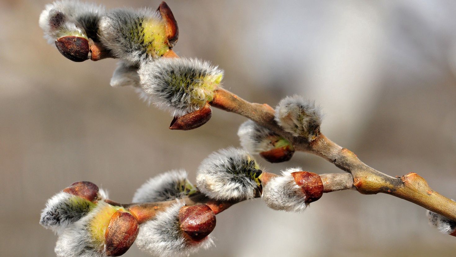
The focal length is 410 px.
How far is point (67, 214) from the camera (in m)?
0.075
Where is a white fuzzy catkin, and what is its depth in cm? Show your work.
Position in the image: (180, 83)
Edges: (140, 81), (219, 84)
Apparent span = √((219 - 140)² + (84 - 81)²) = 79 px
Actual span ≈ 1.4 cm
Distance from the camera = focal length × actual span / apparent span = 410 × 1.4 / 79 = 7.3 cm
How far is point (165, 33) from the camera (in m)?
0.074
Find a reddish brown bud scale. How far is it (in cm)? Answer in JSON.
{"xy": [192, 119], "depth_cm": 7.2}
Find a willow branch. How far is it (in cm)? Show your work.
Position in the image: (220, 207)
Edges: (108, 203), (351, 179)
Apparent span = √((351 - 108)² + (203 - 179)²) = 244 px
Actual span ≈ 4.7 cm
Distance from the camera = focal length × actual span / apparent span = 410 × 4.7 / 244 = 7.9 cm
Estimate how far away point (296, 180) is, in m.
0.071
